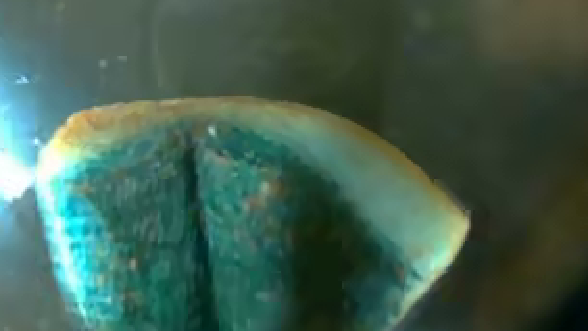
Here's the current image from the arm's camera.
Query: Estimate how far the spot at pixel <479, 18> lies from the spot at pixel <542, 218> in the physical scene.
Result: 4.7 centimeters
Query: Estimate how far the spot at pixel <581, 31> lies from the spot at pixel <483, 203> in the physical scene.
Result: 4.0 centimeters
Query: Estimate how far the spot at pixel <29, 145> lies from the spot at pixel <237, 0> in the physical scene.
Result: 5.6 centimeters
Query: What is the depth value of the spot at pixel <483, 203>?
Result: 14.1 centimeters
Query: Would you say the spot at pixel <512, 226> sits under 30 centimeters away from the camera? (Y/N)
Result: Y
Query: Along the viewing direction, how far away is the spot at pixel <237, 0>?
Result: 12.0 centimeters
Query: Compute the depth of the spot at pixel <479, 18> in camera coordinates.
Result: 12.3 centimeters
